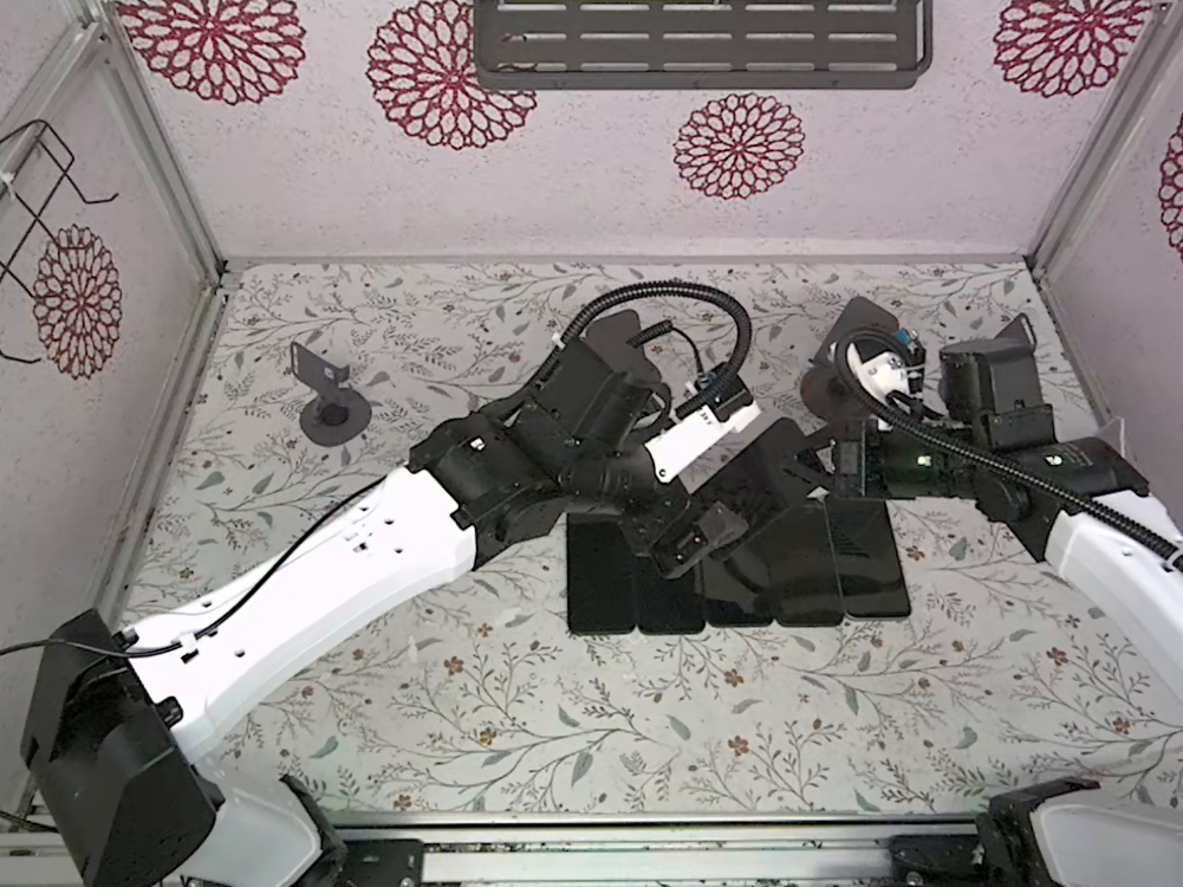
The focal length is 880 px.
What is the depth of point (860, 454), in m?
0.693
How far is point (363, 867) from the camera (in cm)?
75.8
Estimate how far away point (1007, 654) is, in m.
0.889
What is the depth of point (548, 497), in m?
0.540
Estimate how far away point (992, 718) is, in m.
0.848
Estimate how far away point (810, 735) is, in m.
0.838
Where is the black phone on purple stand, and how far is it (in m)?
(605, 589), 0.926 m
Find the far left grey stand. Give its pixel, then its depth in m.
(338, 414), 1.064 m
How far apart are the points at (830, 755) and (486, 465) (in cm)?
51.9
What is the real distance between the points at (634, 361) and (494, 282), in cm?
66.2
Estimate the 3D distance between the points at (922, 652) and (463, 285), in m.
0.725
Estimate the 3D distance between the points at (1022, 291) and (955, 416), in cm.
66.5
